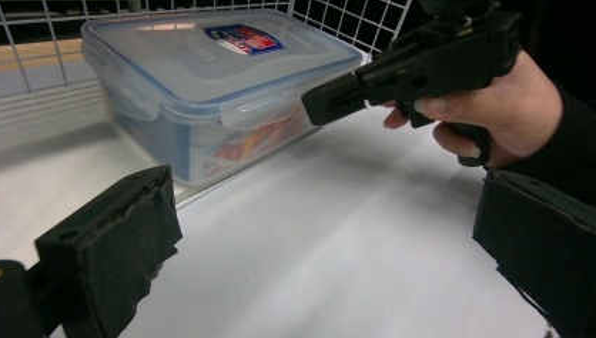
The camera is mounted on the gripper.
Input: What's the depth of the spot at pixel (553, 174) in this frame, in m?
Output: 0.226 m
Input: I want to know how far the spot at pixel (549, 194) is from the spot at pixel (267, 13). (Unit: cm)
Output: 29.4 cm
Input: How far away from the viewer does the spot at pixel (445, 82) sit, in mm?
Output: 184 mm
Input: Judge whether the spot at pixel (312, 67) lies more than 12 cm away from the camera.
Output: yes
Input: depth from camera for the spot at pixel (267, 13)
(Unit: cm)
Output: 30.4 cm
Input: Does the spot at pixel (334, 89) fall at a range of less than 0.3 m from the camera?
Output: yes
